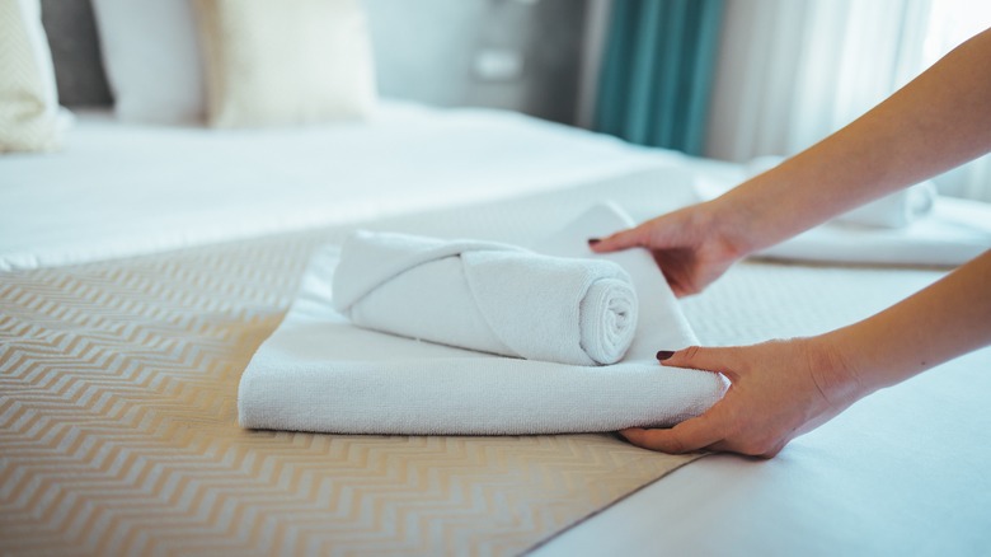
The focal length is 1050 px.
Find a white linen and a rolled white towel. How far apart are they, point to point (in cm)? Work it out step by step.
White linen: pixel (470, 382), depth ≈ 68.7 cm
Rolled white towel: pixel (488, 296), depth ≈ 74.6 cm
Gap in the image plane ≈ 5.6 cm
Depth gap = 74.6 − 68.7 = 5.9 cm
Distance = √(gap in the image plane² + depth gap²) = √(5.6² + 5.9²) = 8.1 cm
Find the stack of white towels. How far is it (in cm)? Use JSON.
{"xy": [475, 340], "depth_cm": 75.2}
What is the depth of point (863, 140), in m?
0.833
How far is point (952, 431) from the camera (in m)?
0.736
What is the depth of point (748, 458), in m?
0.694
